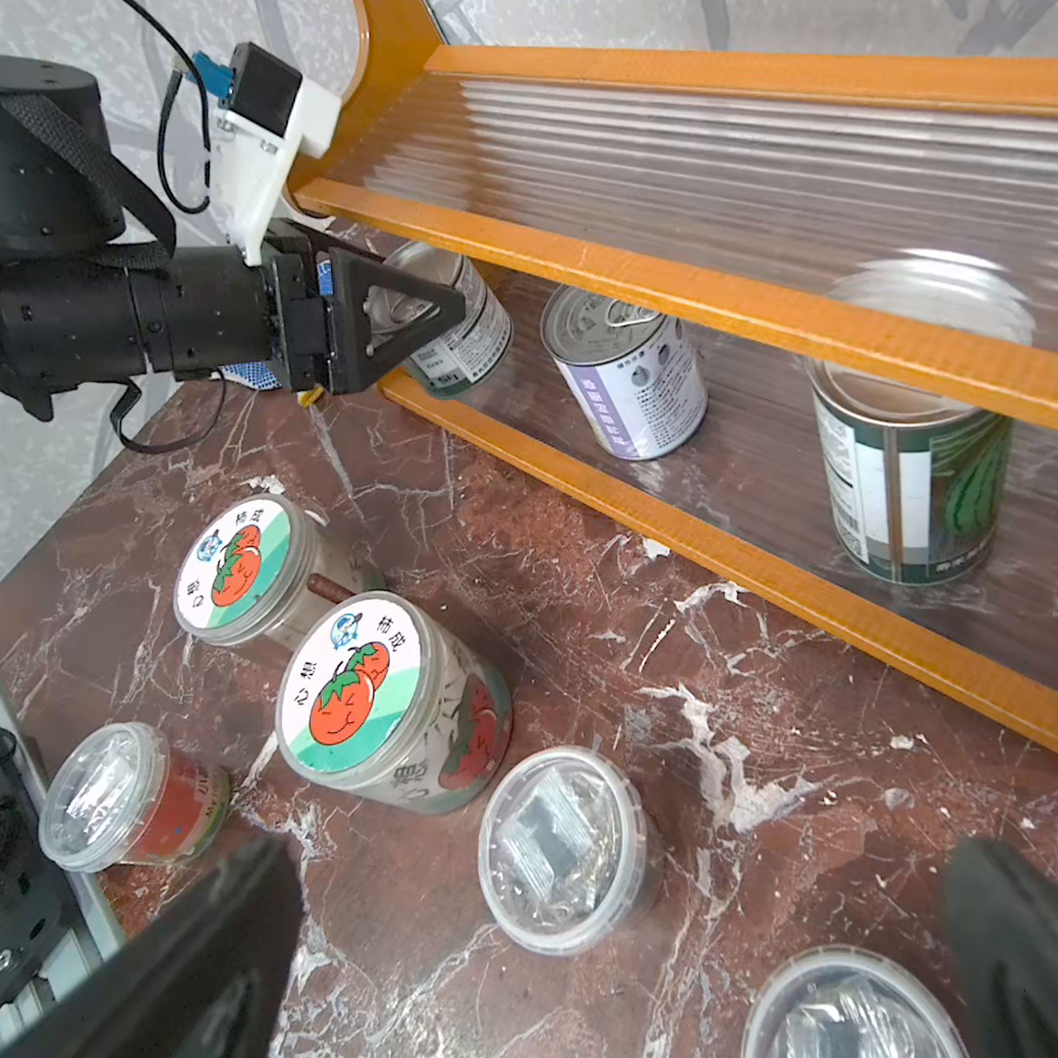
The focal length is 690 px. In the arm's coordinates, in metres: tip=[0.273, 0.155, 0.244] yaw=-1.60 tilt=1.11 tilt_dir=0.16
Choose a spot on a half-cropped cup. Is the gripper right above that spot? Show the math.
Half-cropped cup: pixel (847, 1022)
Where the gripper would land: (822, 951)
Offset right in the image ≈ 0.011 m
Offset up in the image ≈ -0.021 m
Image right, in the arm's axes = (cos(yaw), sin(yaw)) = (cos(-1.60), sin(-1.60)) = (-0.029, -1.000)
Image up, in the arm's axes = (-sin(yaw), cos(yaw)) = (1.000, -0.029)
Move = offset right × image right + offset up × image up = 0.011 × (-0.029, -1.000) + (-0.021) × (1.000, -0.029) = (-0.021, -0.010) m
Goal = tip + move = (0.273, 0.155) + (-0.021, -0.010) = (0.252, 0.145) m
Length of the move = √((-0.021)² + (-0.010)²) = 0.023 m
Lined up (within 0.02 m)? 0.023 ≥ 0.02, so no
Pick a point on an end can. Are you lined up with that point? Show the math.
End can: pixel (474, 345)
Where the gripper would land: (822, 951)
Offset right in the image ≈ -0.154 m
Offset up in the image ≈ 0.289 m
Image right, in the arm's axes = (cos(yaw), sin(yaw)) = (cos(-1.60), sin(-1.60)) = (-0.029, -1.000)
Image up, in the arm's axes = (-sin(yaw), cos(yaw)) = (1.000, -0.029)
Move = offset right × image right + offset up × image up = -0.154 × (-0.029, -1.000) + 0.289 × (1.000, -0.029) = (0.293, 0.146) m
Goal = tip + move = (0.273, 0.155) + (0.293, 0.146) = (0.566, 0.301) m
Length of the move = √(0.293² + 0.146²) = 0.327 m
Lined up (within 0.02 m)? 0.327 ≥ 0.02, so no
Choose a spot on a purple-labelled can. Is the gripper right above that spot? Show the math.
Purple-labelled can: pixel (631, 381)
Where the gripper would land: (822, 951)
Offset right in the image ≈ -0.053 m
Offset up in the image ≈ 0.233 m
Image right, in the arm's axes = (cos(yaw), sin(yaw)) = (cos(-1.60), sin(-1.60)) = (-0.029, -1.000)
Image up, in the arm's axes = (-sin(yaw), cos(yaw)) = (1.000, -0.029)
Move = offset right × image right + offset up × image up = -0.053 × (-0.029, -1.000) + 0.233 × (1.000, -0.029) = (0.235, 0.046) m
Goal = tip + move = (0.273, 0.155) + (0.235, 0.046) = (0.508, 0.201) m
Length of the move = √(0.235² + 0.046²) = 0.239 m
Lined up (within 0.02 m)? 0.239 ≥ 0.02, so no
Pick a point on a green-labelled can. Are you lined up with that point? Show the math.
Green-labelled can: pixel (911, 483)
Where the gripper would land: (822, 951)
Offset right in the image ≈ 0.064 m
Offset up in the image ≈ 0.131 m
Image right, in the arm's axes = (cos(yaw), sin(yaw)) = (cos(-1.60), sin(-1.60)) = (-0.029, -1.000)
Image up, in the arm's axes = (-sin(yaw), cos(yaw)) = (1.000, -0.029)
Move = offset right × image right + offset up × image up = 0.064 × (-0.029, -1.000) + 0.131 × (1.000, -0.029) = (0.129, -0.068) m
Goal = tip + move = (0.273, 0.155) + (0.129, -0.068) = (0.402, 0.087) m
Length of the move = √(0.129² + (-0.068)²) = 0.146 m
Lined up (within 0.02 m)? 0.146 ≥ 0.02, so no
